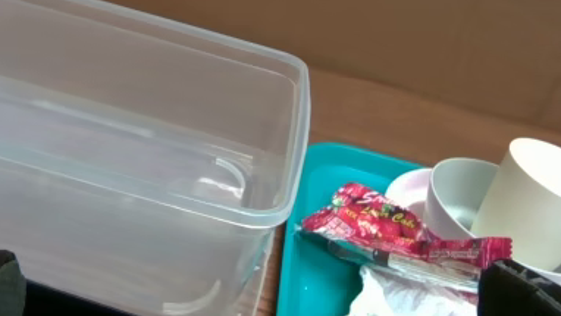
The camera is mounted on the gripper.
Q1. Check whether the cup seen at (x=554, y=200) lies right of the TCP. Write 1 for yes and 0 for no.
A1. 1

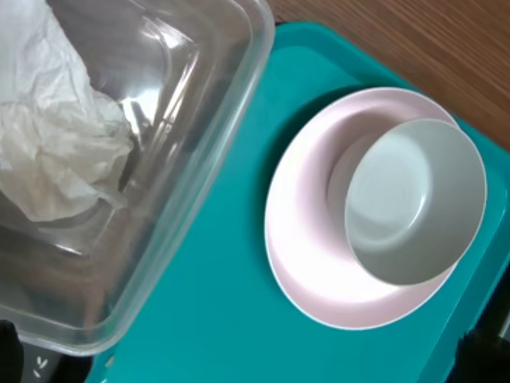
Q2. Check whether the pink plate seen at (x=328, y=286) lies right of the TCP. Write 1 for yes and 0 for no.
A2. 1

